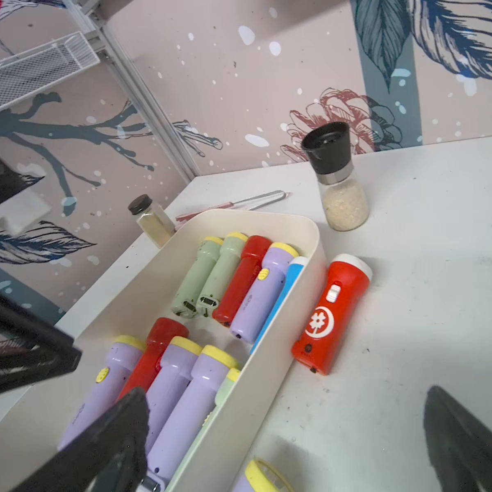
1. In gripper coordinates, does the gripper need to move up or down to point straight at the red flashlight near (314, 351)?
Down.
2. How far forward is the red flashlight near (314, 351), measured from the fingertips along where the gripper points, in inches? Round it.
5 in.
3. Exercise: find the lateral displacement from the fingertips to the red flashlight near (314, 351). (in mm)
Right 25 mm.
